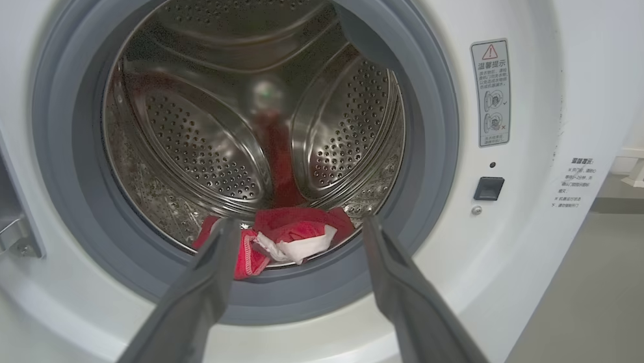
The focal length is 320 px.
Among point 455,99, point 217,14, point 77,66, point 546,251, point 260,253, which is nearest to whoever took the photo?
point 77,66

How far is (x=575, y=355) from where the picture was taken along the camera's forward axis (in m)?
0.697

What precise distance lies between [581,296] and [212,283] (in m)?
1.140

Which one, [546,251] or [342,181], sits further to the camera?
[342,181]

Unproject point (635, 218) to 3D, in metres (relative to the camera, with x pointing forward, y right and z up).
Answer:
(1.352, 1.323, -0.154)

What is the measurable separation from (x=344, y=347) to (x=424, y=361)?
33.6 centimetres

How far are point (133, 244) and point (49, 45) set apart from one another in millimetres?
186

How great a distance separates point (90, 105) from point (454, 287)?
37.6 cm

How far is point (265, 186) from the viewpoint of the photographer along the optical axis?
2.168 ft

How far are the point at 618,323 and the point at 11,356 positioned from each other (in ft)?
3.974

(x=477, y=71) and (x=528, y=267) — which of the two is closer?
(x=477, y=71)

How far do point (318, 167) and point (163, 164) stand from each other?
320 millimetres

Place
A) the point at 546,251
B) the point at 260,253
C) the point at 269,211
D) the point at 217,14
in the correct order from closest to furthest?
the point at 546,251, the point at 260,253, the point at 217,14, the point at 269,211

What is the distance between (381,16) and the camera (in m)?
0.218

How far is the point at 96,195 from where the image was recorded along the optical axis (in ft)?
0.881

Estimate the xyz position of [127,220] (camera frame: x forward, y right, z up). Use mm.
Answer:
(316, -203, -41)

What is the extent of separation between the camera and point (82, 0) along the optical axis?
0.621 ft

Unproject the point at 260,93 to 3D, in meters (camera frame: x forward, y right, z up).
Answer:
(0.586, -0.112, 0.161)

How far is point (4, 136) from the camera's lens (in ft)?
0.711

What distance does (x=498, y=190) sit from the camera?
0.292 metres

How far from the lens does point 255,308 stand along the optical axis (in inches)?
12.70

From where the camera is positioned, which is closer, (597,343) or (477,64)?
(477,64)

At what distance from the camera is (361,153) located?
25.96 inches
